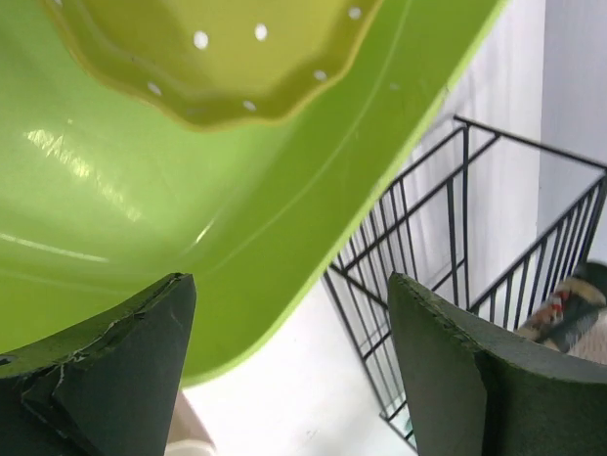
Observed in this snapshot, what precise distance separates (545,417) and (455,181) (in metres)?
0.44

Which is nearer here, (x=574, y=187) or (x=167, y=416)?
(x=167, y=416)

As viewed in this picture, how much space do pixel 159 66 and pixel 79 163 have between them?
73 mm

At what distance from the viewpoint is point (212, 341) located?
256 millimetres

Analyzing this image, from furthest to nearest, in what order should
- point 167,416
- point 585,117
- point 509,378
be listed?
point 585,117 → point 167,416 → point 509,378

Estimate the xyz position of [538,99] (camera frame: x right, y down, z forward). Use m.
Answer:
(0.282, -0.154, 0.513)

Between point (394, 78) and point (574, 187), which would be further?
point (574, 187)

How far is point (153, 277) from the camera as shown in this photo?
10.98 inches

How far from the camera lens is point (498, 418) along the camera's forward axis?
0.07 meters

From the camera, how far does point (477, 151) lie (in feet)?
1.54

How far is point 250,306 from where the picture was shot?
26.7cm

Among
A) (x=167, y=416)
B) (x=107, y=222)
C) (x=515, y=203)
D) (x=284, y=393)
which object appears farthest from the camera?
(x=515, y=203)

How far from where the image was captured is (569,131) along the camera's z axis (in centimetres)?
54.4

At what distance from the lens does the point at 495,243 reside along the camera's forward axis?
2.020ft

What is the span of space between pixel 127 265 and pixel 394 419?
576 millimetres

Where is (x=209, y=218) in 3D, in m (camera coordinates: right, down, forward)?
(-0.064, -0.006, 0.289)

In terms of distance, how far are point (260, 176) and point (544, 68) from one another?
1.325ft

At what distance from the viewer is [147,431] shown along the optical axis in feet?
0.34

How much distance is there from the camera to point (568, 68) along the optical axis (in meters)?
0.48

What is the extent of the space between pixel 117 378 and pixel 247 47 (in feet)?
0.59

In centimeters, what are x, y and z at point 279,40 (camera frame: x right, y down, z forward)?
(-1.3, -10.0, 22.5)

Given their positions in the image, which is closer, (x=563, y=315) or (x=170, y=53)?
(x=170, y=53)

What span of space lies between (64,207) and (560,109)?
1.830 feet
